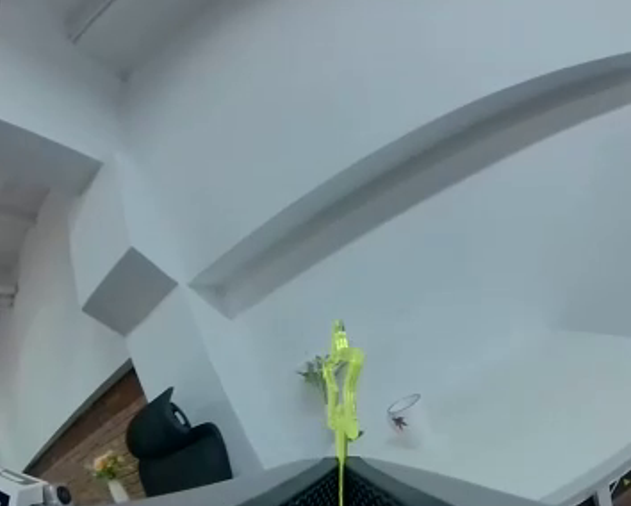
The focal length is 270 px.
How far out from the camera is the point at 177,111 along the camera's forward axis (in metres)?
1.179

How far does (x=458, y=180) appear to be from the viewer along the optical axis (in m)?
0.848

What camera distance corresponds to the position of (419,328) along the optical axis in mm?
775

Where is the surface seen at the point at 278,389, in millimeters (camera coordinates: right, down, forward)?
(-141, 482, 879)

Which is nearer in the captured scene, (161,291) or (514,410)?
(514,410)

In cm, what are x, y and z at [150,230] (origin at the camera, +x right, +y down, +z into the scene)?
(-60.1, -10.4, 94.3)

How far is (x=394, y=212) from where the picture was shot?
89.3 centimetres

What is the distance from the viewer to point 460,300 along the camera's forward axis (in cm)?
75.5

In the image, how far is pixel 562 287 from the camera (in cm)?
65.2

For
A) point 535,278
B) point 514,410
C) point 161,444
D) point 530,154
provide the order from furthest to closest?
point 530,154
point 535,278
point 161,444
point 514,410

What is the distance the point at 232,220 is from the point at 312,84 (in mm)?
552

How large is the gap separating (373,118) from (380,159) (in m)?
0.129

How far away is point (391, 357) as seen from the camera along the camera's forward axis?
2.562 feet

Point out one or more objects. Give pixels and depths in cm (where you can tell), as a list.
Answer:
- star stick [339,396]
- cup [405,410]: 44.6 cm

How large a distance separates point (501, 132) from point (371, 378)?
3.212 feet

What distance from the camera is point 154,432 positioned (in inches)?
23.87

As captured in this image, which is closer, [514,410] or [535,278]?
[514,410]

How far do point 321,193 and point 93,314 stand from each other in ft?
3.217
